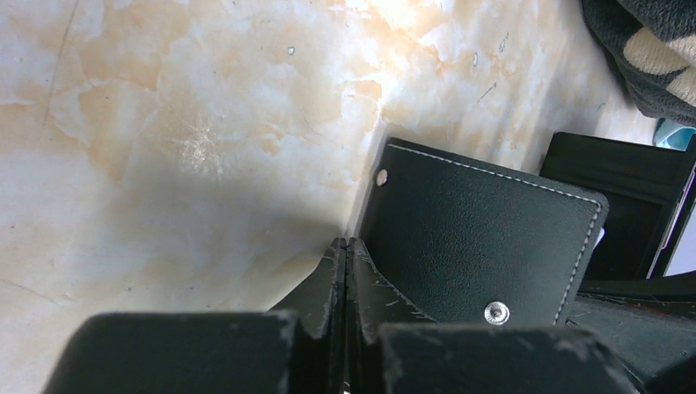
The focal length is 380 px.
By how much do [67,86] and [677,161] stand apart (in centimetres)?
28.6

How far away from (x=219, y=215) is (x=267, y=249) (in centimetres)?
2.3

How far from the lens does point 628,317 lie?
0.144m

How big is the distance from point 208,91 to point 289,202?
1.80 inches

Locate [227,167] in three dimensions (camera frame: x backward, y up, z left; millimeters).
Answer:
(-111, 9, 35)

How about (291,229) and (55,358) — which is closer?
(55,358)

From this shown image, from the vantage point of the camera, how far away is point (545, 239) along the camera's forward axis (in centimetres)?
12.9

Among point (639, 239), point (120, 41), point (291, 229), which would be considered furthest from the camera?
point (639, 239)

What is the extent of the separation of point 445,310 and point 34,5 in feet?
0.460

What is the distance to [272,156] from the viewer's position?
12.0cm

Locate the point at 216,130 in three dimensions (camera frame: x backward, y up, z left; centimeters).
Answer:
(-10.6, 1.9, 3.7)

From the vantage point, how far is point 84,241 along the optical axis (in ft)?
0.301

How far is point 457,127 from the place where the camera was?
18.4 centimetres

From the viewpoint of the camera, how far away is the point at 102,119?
87 millimetres

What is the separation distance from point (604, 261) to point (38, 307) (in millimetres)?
271

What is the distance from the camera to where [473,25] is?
17.0cm

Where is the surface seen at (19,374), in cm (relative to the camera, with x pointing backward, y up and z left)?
(-9.1, -4.3, 8.0)

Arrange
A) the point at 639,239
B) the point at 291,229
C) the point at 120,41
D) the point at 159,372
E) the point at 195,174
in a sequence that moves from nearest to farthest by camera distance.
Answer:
the point at 159,372 < the point at 120,41 < the point at 195,174 < the point at 291,229 < the point at 639,239

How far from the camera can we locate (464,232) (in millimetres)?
135

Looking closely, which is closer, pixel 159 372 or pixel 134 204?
pixel 159 372

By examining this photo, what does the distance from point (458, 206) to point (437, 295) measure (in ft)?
0.109

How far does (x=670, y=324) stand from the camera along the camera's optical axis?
137 millimetres
